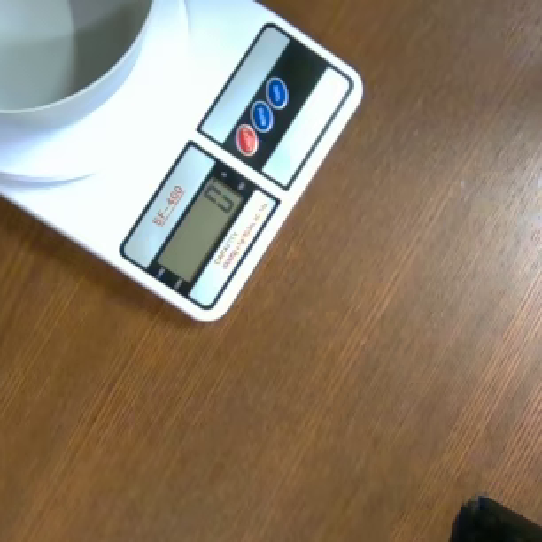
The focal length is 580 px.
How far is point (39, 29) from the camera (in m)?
0.27
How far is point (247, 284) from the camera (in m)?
0.31
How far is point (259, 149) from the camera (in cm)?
29.3
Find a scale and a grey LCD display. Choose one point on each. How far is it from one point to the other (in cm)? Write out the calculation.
Scale: at (169, 179), depth ~ 28.9 cm
Grey LCD display: at (209, 215), depth ~ 29.1 cm
Offset across the image ~ 2.7 cm
Depth offset = 29.1 - 28.9 = 0.2 cm
Total distance = sqrt(offset across the image**2 + depth offset**2) = sqrt(2.7**2 + 0.2**2) = 2.7 cm
